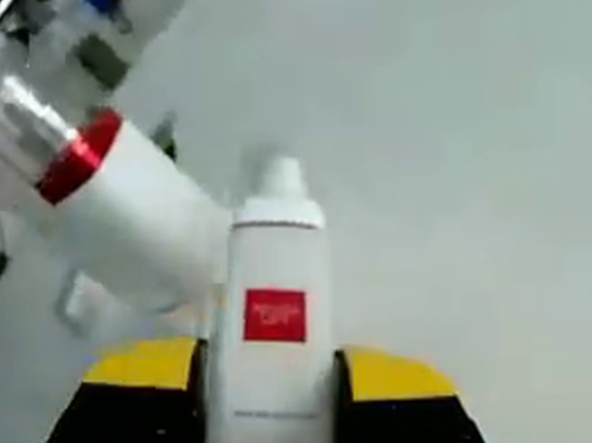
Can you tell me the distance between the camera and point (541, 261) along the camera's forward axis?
0.167m

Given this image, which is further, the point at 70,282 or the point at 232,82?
the point at 232,82

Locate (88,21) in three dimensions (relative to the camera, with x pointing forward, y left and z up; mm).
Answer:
(2818, 1421, 1318)

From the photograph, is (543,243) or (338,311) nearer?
(543,243)

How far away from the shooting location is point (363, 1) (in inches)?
15.85

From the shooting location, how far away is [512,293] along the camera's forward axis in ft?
0.551

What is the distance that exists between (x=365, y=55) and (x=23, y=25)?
15.911ft

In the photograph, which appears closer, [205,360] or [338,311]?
[205,360]

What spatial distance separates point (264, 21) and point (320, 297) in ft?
1.671

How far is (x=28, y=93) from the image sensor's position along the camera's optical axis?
152mm

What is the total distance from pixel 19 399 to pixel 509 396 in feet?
1.254

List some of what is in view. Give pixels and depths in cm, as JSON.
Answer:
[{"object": "white bottle", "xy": [275, 351], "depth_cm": 10.3}, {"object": "red-banded tube", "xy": [79, 172], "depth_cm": 16.1}]

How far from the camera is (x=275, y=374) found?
101mm

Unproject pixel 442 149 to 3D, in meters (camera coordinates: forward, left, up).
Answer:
(0.236, -0.075, 0.035)

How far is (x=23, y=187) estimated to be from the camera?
190 millimetres

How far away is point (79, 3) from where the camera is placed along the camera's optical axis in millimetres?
2733

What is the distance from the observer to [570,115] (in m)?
0.192
